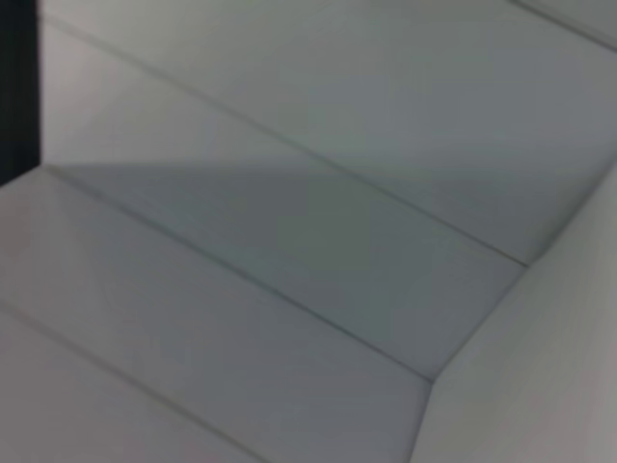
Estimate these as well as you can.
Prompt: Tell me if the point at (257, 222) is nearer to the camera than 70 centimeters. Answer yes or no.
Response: No

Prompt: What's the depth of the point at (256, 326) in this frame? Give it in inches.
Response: About 47.0 inches

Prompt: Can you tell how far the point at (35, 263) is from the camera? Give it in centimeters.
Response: About 113.2 centimeters

